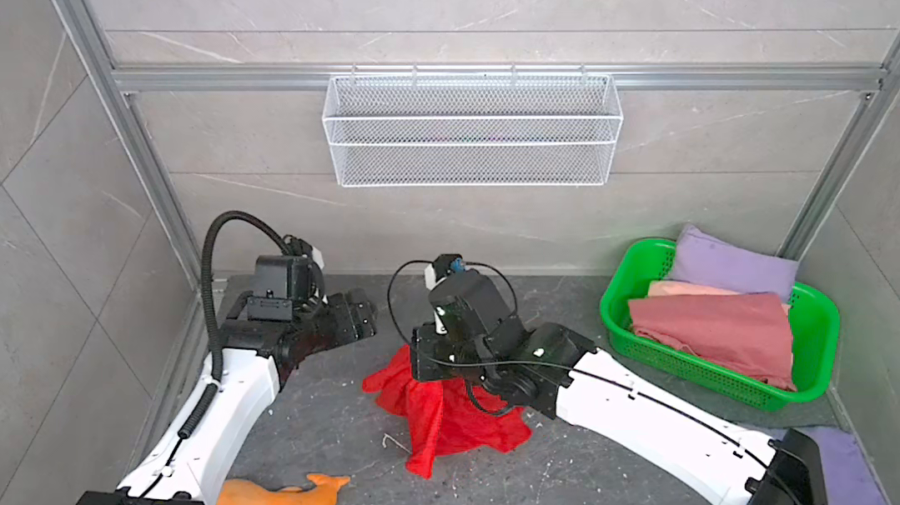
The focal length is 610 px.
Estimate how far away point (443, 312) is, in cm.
61.0
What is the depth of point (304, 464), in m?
0.964
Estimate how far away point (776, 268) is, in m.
1.073
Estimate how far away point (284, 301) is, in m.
0.660
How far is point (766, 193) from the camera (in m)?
1.120
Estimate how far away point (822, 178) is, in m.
1.083
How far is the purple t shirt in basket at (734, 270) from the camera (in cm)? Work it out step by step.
Endpoints: (674, 248), (795, 291)
True size ≈ 22.4 cm
Apparent size = √((795 - 674)² + (291 - 248)²) = 128 px
Depth = focal length · true size / apparent size = 610 · 22.4 / 128 = 106.8 cm
